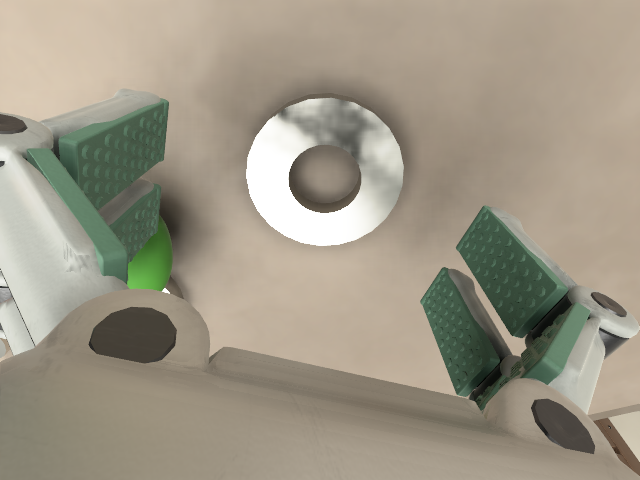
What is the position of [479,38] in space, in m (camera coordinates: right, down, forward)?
(0.060, -0.075, 0.128)

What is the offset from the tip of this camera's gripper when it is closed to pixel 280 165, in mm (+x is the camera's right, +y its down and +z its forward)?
(-15, -23, 16)

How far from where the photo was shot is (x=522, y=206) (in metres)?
0.166

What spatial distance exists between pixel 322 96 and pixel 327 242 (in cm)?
6.6

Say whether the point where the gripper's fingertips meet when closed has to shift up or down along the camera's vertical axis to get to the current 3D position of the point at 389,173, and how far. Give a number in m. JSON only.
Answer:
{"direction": "up", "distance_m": 0.020}

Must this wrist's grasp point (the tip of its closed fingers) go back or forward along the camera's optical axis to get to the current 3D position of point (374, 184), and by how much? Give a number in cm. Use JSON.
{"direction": "forward", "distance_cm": 2.0}

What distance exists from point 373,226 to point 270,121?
0.066 meters

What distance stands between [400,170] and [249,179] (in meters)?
0.065

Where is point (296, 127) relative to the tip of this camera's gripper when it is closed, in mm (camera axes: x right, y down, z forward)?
(-8, -36, 7)

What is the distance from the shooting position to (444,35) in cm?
12.7

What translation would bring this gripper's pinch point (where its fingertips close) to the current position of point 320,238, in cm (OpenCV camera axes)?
(0.2, 0.8, 3.6)

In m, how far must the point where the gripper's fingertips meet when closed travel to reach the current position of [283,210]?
0.032

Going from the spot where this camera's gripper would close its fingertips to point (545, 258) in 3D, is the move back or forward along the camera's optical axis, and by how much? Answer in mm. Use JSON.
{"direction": "back", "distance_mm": 30}

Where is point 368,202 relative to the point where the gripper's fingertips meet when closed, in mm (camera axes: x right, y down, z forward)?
(23, -8, 25)

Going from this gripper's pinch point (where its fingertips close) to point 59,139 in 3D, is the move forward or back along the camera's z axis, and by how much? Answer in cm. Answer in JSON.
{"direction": "back", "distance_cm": 6.1}

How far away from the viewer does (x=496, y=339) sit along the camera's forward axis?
4.36 inches

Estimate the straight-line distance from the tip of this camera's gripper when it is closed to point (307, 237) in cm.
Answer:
3.7

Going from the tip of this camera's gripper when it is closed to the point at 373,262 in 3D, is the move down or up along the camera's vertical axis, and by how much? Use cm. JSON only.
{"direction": "down", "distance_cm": 2.1}

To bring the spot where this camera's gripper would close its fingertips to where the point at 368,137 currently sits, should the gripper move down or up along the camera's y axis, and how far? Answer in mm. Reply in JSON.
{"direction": "up", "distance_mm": 33}

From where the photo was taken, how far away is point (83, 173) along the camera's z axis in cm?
7.3
